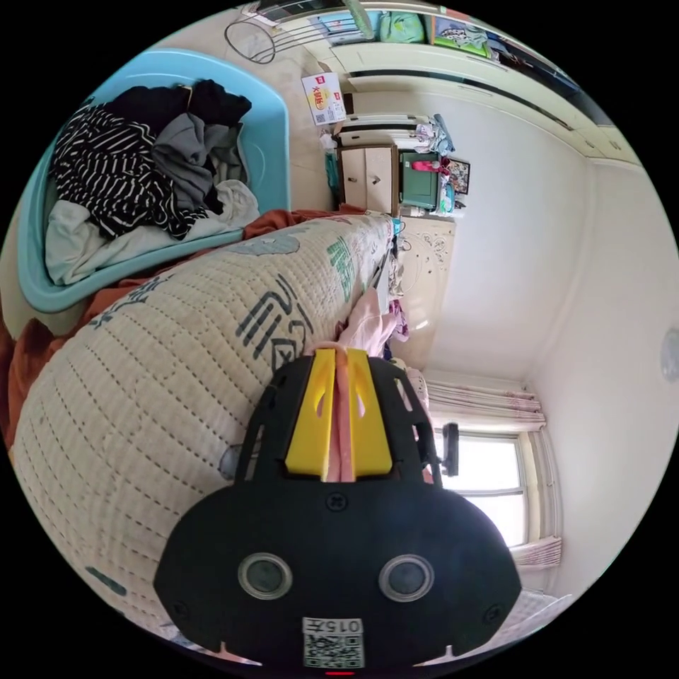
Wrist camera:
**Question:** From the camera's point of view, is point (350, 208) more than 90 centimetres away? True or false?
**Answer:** true

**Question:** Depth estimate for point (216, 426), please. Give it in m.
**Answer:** 0.080 metres

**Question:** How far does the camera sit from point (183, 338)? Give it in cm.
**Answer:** 7.8 centimetres

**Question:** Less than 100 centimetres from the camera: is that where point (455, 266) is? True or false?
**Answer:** false

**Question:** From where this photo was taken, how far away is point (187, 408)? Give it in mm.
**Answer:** 70 millimetres

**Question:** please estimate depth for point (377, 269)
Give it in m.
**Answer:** 0.711 metres

